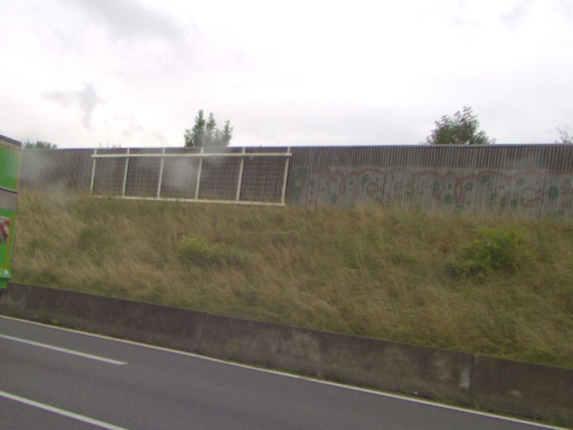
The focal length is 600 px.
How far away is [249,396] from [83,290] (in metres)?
12.1

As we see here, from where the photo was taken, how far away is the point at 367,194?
2330cm

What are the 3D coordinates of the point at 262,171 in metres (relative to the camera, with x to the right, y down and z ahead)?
(-1.05, -1.70, 25.17)

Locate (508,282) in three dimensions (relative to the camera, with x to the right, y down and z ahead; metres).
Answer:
(5.88, 1.81, 16.98)

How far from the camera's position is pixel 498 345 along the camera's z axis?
14685 millimetres

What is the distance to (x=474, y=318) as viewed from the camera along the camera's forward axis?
15668 mm

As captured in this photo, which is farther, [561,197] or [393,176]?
[393,176]

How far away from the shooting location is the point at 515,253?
57.6 feet

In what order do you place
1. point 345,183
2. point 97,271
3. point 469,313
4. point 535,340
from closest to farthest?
point 535,340 < point 469,313 < point 97,271 < point 345,183

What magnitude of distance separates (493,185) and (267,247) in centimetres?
791

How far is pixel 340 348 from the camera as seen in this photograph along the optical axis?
12.9 meters

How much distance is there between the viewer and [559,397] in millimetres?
11343

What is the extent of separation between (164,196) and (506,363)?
60.2 ft

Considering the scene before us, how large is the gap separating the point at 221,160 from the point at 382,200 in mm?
7249

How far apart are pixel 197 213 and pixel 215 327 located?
10.4 metres

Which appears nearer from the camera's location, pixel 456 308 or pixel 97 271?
pixel 456 308

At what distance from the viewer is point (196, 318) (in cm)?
1428

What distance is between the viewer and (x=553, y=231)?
62.4ft

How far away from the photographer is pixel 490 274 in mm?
16963

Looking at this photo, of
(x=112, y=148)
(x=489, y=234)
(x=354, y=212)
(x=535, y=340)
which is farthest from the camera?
(x=112, y=148)

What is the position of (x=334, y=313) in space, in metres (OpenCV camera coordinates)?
(1.28, 2.59, 16.37)

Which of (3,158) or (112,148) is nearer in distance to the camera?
(3,158)

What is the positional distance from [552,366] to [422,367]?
7.42 feet
